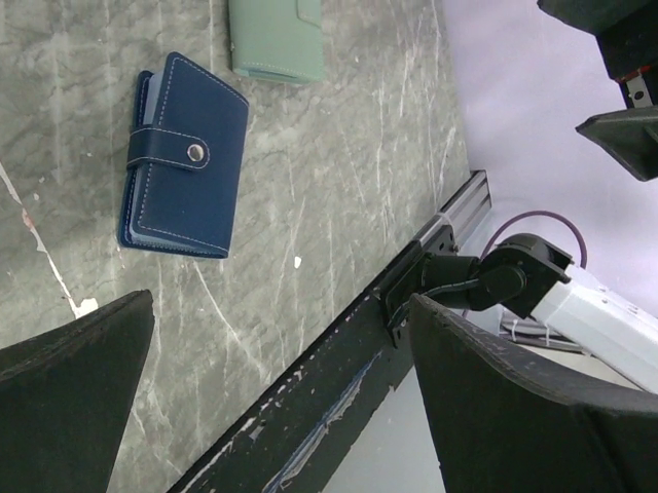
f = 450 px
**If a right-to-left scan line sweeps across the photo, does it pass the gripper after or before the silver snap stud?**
before

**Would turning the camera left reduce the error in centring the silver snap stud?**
yes

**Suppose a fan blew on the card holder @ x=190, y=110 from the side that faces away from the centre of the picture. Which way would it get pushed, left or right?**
right

